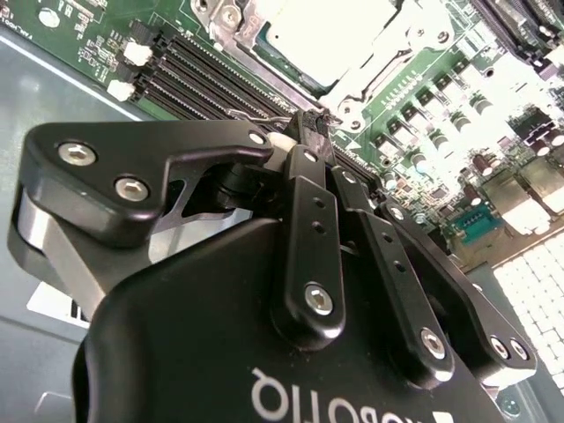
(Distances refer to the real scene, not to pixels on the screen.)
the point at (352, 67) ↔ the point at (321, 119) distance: 0.03 m.
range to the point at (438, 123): 0.19 m.
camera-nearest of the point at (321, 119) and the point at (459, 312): The point at (459, 312).
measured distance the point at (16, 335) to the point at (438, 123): 0.20 m.
